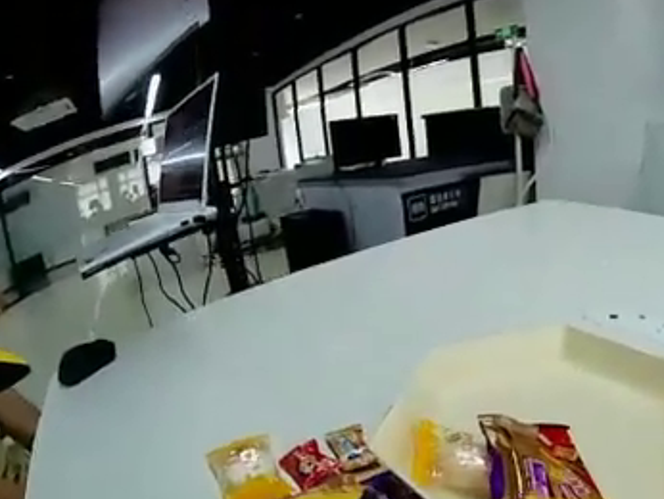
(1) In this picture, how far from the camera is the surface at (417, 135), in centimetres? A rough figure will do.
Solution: about 424 cm
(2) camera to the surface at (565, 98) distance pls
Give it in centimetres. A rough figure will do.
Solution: about 213 cm
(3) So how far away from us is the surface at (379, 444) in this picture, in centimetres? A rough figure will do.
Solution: about 21 cm
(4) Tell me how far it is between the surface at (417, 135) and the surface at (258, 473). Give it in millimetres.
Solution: about 4355 mm
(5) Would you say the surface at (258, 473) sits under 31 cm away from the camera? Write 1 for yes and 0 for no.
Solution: 1
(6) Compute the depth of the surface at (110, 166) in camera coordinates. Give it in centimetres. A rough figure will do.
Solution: about 558 cm
